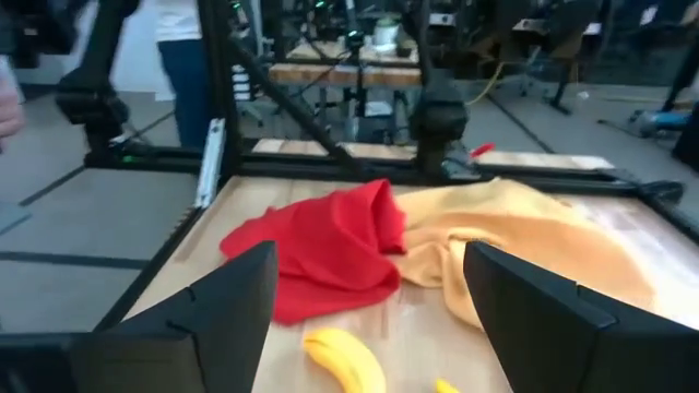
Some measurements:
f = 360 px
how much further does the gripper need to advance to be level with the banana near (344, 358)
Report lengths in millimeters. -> Around 142mm forward.
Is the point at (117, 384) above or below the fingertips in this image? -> The point at (117, 384) appears below the fingertips in the image.
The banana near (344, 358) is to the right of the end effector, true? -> No
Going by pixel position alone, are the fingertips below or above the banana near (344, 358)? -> The fingertips appear above the banana near (344, 358) in the photo.
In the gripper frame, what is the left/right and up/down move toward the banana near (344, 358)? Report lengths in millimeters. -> Move 13mm left and 185mm down.
